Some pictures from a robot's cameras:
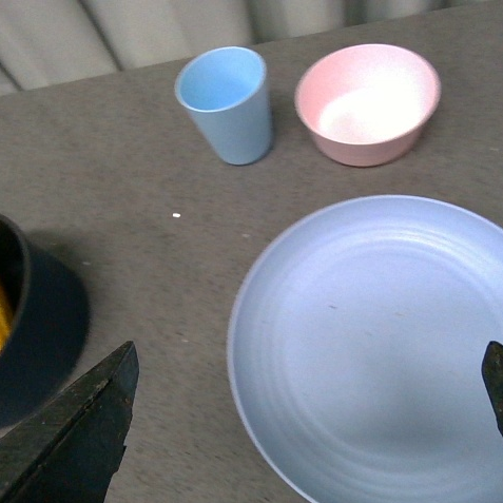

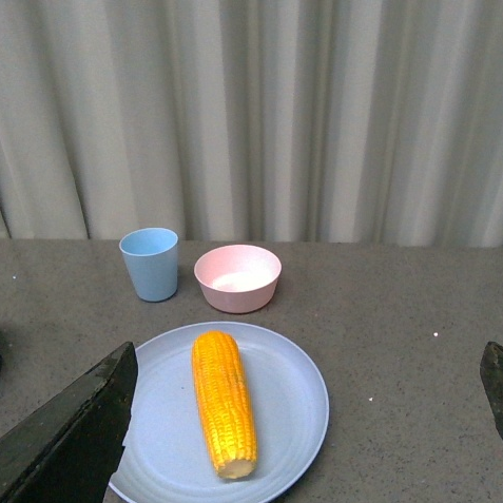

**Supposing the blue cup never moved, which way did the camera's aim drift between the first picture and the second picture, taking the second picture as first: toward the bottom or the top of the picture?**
the bottom

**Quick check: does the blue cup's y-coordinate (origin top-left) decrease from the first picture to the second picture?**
no

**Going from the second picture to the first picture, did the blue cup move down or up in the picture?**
up

